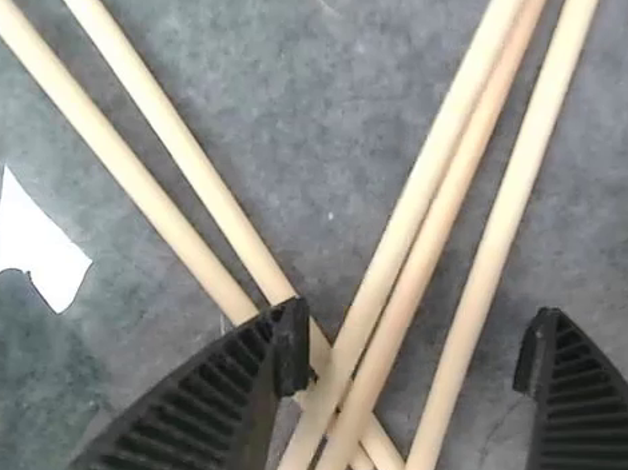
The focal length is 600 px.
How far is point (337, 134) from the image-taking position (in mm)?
123

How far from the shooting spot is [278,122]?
124mm

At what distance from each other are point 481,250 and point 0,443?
113mm

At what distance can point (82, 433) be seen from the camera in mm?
137

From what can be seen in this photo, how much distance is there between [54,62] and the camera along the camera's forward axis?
12.4 cm

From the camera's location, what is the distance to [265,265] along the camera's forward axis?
125 mm

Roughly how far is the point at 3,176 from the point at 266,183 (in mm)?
55

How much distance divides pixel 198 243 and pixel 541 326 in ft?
0.230

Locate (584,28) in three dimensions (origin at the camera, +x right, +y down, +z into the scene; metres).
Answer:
(0.053, -0.041, 0.115)

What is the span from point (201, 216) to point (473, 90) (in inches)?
2.43

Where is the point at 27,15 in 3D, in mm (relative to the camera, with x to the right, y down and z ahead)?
(-58, -44, 125)

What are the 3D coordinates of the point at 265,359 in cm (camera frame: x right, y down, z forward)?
(-0.9, 2.2, 10.9)

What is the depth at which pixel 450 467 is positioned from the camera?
132 millimetres

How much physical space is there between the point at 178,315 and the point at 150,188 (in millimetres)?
28

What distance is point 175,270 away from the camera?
0.130 metres

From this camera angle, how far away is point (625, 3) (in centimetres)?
11.4

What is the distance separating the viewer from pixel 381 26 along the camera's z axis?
0.392 feet

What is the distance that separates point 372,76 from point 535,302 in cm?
5.8
